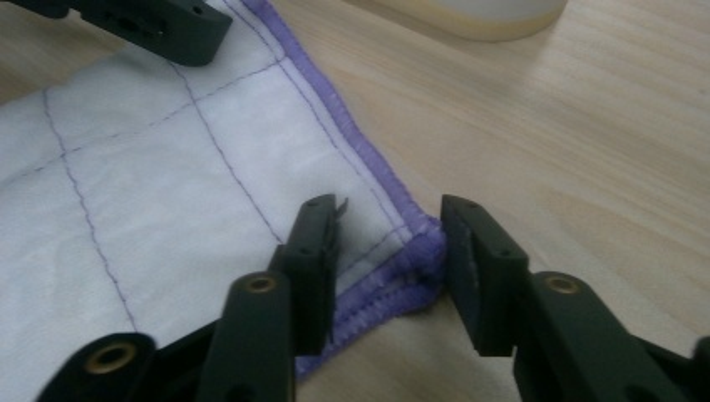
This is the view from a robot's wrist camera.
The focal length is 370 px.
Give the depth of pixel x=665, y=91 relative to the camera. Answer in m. It's about 0.129 m away.
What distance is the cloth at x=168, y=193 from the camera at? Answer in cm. 10.7 cm or so.
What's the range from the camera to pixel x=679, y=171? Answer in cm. That's 11.8 cm.
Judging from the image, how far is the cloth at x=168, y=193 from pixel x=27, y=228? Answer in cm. Approximately 6.0 cm.
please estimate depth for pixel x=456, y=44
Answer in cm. 14.1 cm or so.
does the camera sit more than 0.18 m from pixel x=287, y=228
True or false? false
